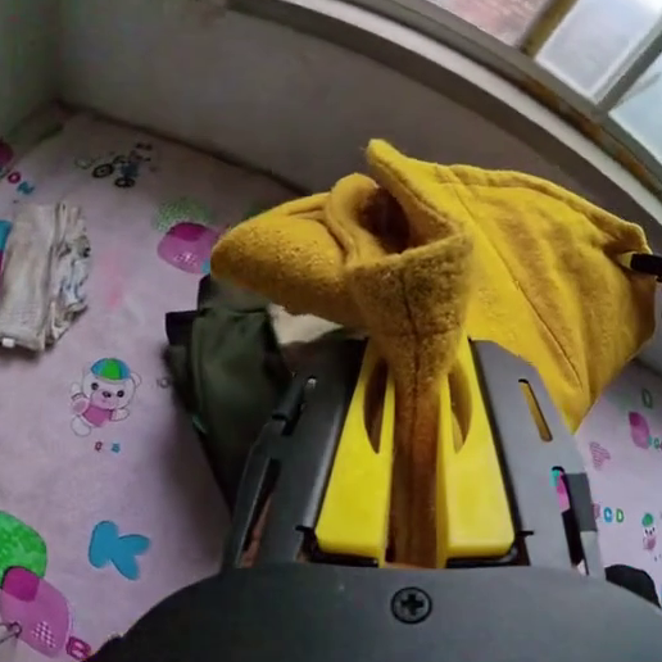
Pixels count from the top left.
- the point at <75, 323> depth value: 69 centimeters
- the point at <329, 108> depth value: 79 centimeters
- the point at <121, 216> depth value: 85 centimeters
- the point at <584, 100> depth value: 67 centimeters
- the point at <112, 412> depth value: 64 centimeters
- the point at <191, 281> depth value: 82 centimeters
